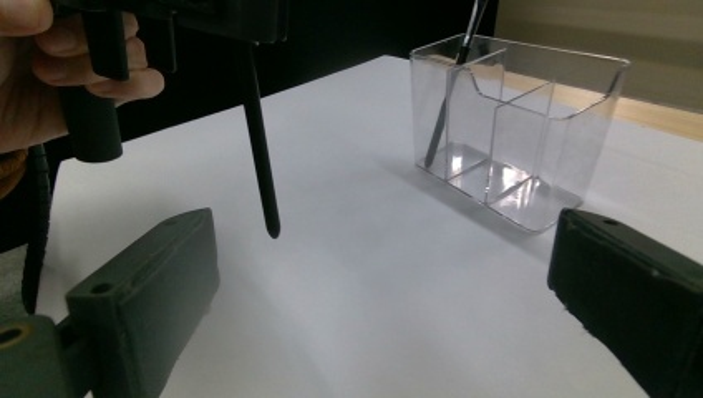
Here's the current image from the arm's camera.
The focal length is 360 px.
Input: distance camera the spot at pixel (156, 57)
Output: 7.2 inches
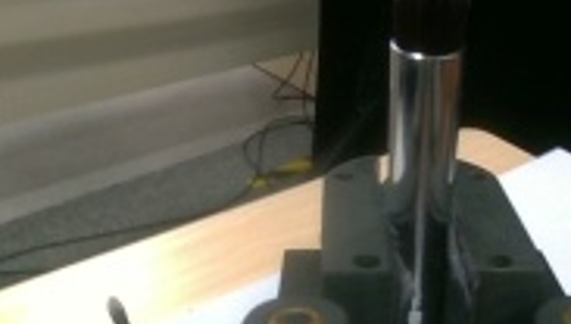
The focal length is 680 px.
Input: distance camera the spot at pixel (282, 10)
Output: 72.7 inches
